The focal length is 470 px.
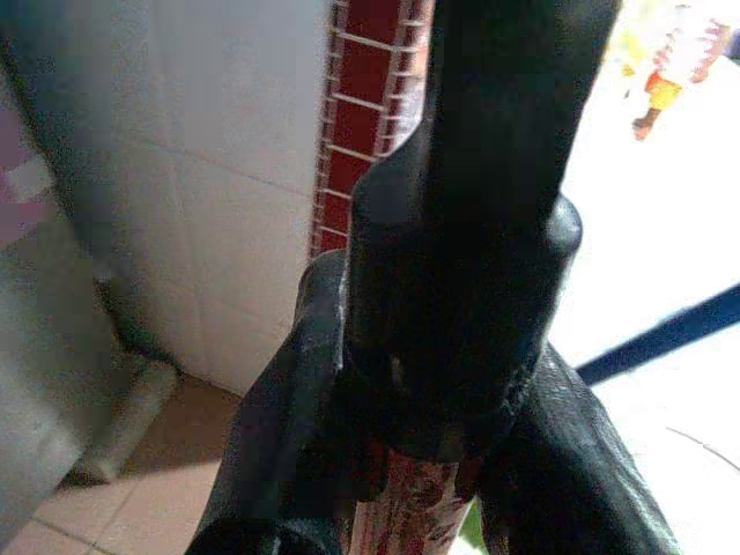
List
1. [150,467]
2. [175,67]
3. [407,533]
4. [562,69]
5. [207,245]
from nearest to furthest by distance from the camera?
[562,69] → [407,533] → [175,67] → [207,245] → [150,467]

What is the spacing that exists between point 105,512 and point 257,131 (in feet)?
2.149

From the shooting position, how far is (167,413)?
0.846 metres

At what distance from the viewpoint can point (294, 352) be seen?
0.066m

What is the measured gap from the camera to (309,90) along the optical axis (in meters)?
0.426

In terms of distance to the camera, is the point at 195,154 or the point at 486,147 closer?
the point at 486,147

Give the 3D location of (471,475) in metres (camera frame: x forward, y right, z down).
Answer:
(0.069, 0.015, 0.029)

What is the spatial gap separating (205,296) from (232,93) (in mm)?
345

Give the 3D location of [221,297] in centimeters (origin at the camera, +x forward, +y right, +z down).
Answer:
(69.2, -22.1, 3.3)

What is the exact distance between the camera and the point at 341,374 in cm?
6.4

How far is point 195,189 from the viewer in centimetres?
56.4

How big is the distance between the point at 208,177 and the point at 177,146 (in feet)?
0.155

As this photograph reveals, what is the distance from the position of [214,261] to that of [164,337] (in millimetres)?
283

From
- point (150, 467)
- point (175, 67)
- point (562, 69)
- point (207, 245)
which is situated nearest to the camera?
point (562, 69)

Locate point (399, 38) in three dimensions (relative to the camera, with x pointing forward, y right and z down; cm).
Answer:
(36.6, 2.2, -18.5)

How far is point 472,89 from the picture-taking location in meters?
0.053

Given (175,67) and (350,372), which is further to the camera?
(175,67)

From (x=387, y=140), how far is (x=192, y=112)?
0.219 m

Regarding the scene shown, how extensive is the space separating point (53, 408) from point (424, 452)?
74.3 cm

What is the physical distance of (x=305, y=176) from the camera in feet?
1.602

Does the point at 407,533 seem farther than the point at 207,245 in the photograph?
No

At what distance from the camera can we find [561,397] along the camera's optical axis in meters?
0.062

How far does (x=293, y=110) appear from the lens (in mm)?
446
